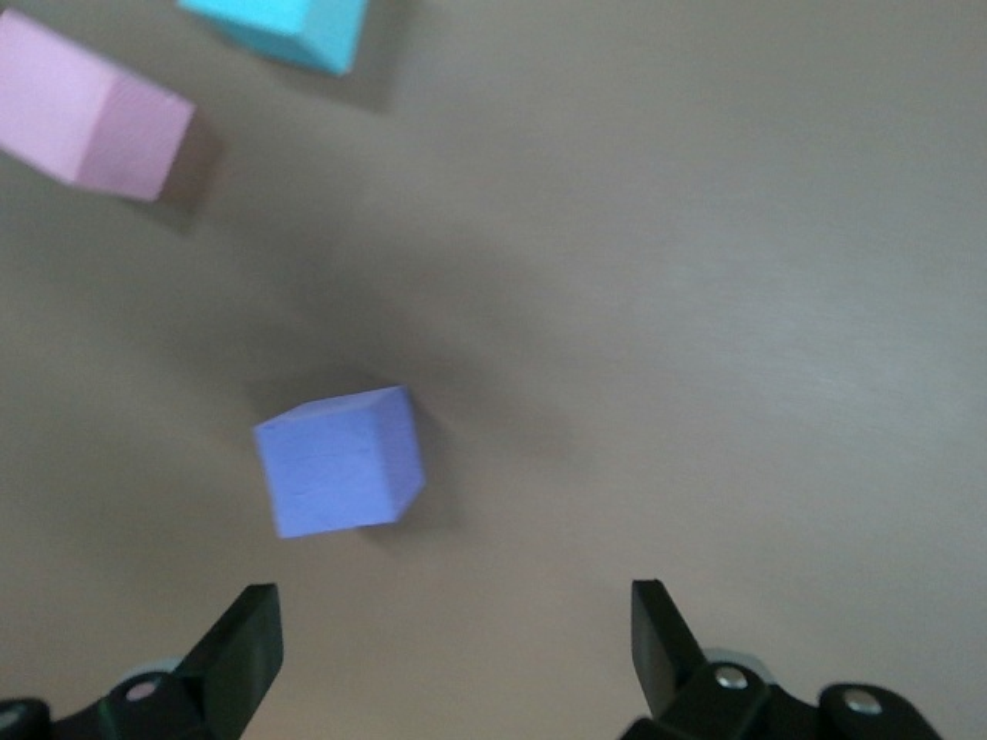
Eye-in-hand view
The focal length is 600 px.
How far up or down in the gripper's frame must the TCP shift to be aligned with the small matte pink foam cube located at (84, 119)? 6.3 inches up
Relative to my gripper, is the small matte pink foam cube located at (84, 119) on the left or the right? left
